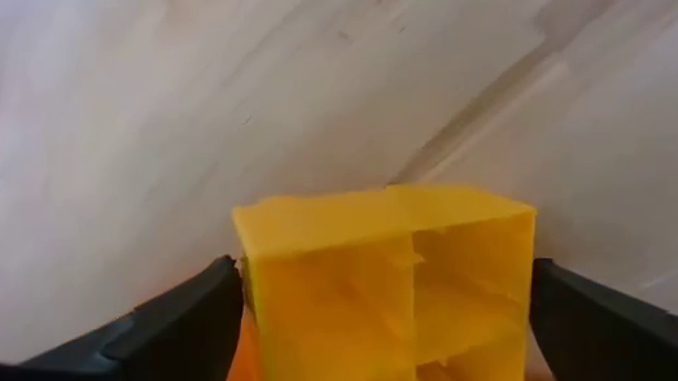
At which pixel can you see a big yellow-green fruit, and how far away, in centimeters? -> No big yellow-green fruit in view.
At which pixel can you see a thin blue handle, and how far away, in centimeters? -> No thin blue handle visible.
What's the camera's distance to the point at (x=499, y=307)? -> 9.9 centimeters.
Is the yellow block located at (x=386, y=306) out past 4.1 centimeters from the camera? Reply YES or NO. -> YES.
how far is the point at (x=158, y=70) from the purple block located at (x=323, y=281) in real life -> Purple block not visible.
